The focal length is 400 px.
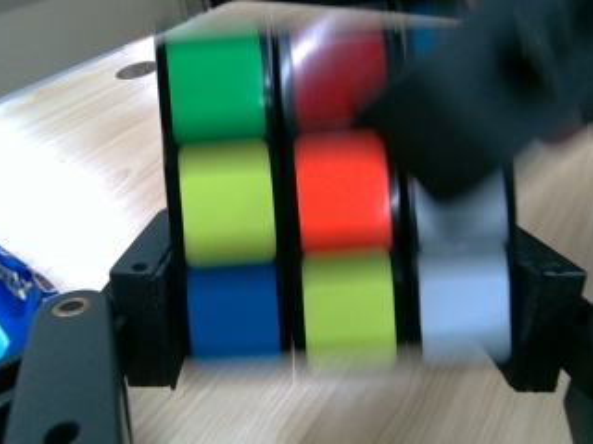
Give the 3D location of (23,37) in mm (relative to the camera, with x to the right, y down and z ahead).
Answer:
(-933, -630, 1332)

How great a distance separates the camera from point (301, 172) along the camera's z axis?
65 mm

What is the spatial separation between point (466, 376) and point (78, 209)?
9.52 inches

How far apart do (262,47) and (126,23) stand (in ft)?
6.19

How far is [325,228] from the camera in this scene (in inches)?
2.60

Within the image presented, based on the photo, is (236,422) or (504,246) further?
(236,422)

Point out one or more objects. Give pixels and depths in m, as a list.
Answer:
- cube [336,197]: 0.065 m

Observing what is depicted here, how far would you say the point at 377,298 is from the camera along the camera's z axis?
67mm

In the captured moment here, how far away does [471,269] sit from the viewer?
6.6cm

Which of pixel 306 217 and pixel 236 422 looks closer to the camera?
pixel 306 217

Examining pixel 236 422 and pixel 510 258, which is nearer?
pixel 510 258

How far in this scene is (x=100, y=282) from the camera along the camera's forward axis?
8.23 inches

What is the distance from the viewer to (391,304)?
6.7 centimetres

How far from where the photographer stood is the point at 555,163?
24.2cm

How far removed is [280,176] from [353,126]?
0.046ft

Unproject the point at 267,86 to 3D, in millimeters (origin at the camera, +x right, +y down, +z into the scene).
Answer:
(-5, -22, 66)

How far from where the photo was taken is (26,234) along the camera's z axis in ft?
0.81

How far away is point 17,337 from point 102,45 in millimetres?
1720
